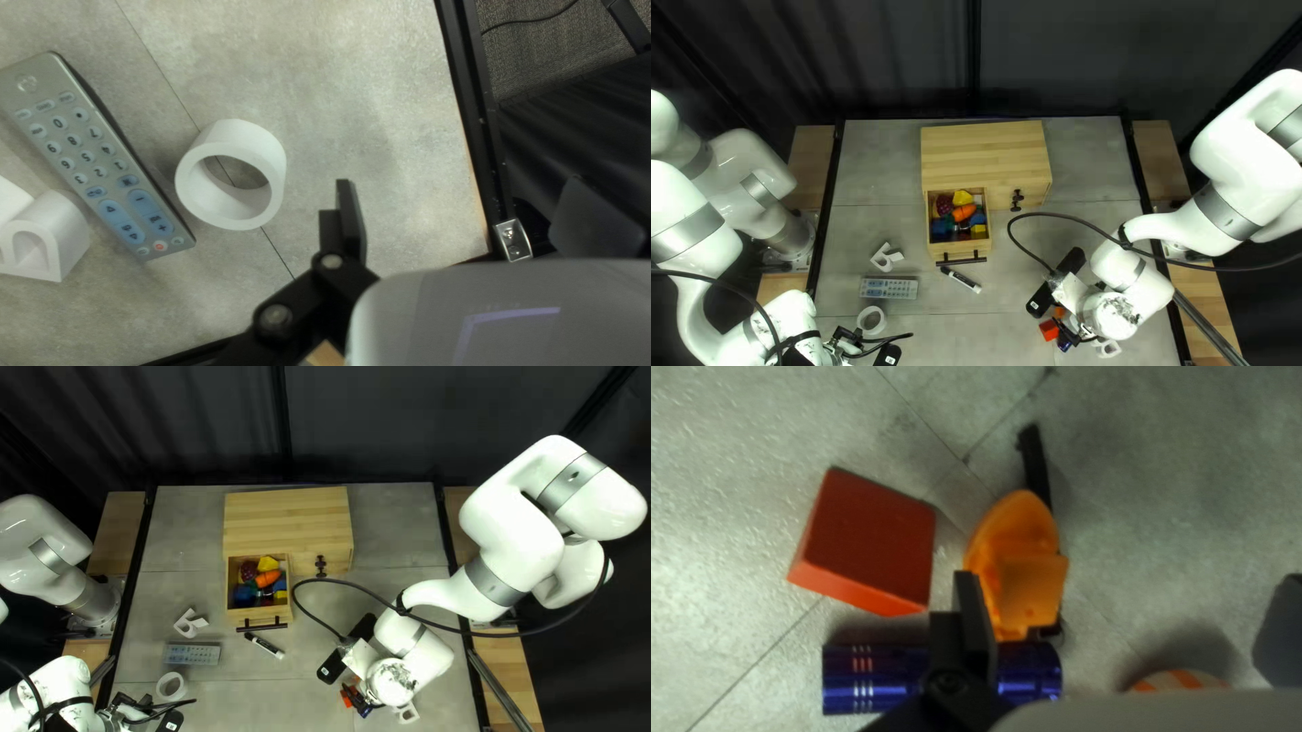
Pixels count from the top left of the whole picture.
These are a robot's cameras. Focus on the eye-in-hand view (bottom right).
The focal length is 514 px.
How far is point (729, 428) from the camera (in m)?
0.16
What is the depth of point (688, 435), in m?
0.16
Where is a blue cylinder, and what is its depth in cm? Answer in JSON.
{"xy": [871, 682], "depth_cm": 17.5}
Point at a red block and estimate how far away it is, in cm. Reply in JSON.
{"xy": [861, 538], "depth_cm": 15.5}
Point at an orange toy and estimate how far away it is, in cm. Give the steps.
Position in the image: (1020, 573)
Edge pixels: (992, 507), (1046, 627)
Size in pixels = √((1046 − 992)² + (627 − 507)²) = 132 px
Actual size ≈ 4.1 cm
Distance = focal length × actual size ÷ size in pixels = 514 × 4.1 ÷ 132 = 16.0 cm
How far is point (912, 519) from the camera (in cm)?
17.0
